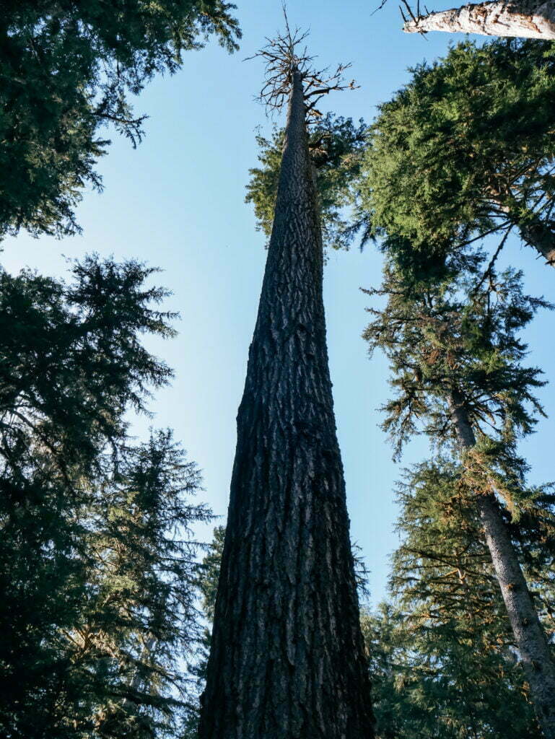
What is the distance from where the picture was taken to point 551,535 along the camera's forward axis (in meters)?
7.81

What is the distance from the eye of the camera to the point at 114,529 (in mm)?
9258

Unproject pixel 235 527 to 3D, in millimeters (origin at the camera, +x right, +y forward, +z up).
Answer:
(-253, 2295, -959)

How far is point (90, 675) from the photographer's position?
6820 mm

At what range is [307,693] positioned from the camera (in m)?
1.58

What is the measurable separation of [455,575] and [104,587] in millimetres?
9035

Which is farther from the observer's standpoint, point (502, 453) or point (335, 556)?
point (502, 453)

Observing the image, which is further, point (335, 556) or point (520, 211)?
point (520, 211)

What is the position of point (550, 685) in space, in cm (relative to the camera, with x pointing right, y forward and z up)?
(443, 616, -513)

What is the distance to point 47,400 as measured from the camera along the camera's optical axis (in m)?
7.84

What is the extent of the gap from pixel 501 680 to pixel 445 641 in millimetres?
1484

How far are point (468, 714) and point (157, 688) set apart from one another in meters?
8.41

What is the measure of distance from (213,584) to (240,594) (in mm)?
17761

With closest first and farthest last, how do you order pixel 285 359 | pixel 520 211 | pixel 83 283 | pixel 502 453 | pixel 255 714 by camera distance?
pixel 255 714 < pixel 285 359 < pixel 520 211 < pixel 502 453 < pixel 83 283

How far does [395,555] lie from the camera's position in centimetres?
1042

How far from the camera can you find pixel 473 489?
871cm

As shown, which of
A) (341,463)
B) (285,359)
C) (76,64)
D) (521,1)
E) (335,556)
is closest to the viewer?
(335,556)

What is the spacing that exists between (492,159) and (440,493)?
7.42 m

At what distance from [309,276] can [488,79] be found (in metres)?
6.22

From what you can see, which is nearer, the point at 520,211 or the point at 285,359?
the point at 285,359

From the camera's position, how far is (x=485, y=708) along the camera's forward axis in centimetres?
823

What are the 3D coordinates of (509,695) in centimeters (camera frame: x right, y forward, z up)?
(488, 799, -687)

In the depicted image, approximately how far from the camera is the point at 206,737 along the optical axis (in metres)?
1.59
